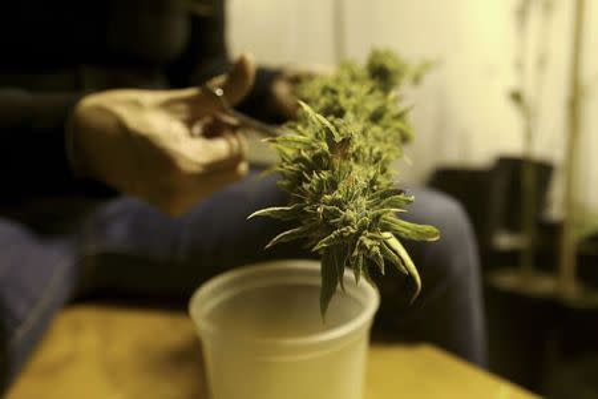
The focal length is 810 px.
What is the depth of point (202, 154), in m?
0.598
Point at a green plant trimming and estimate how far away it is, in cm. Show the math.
Location: (350, 170)
Edge pixels: (323, 314), (355, 64)
Size in the image = √((355 − 323)² + (314 − 64)²) = 252 px
Physical size ≈ 12.7 cm
Depth = focal length × physical size ÷ size in the image = 810 × 12.7 ÷ 252 = 40.8 cm
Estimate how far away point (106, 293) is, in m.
0.724
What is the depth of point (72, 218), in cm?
71.1
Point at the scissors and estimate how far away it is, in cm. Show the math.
Location: (242, 116)
Edge pixels: (203, 87), (277, 136)
Size in the image = √((277 − 203)² + (136 − 87)²) = 89 px
Physical size ≈ 6.3 cm
Depth = focal length × physical size ÷ size in the image = 810 × 6.3 ÷ 89 = 57.3 cm
